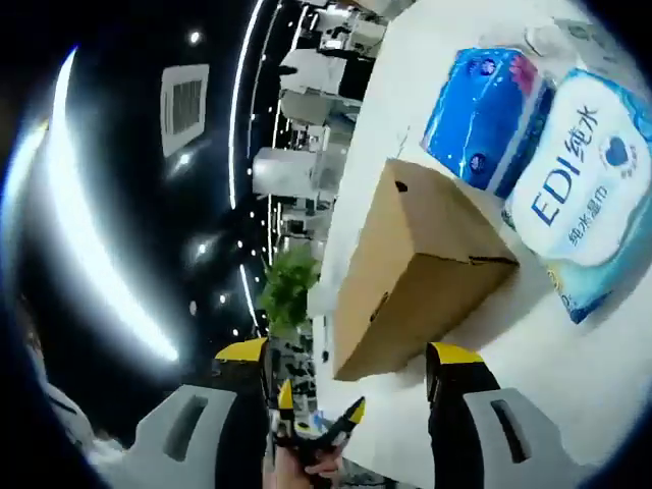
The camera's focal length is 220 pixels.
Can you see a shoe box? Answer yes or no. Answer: yes
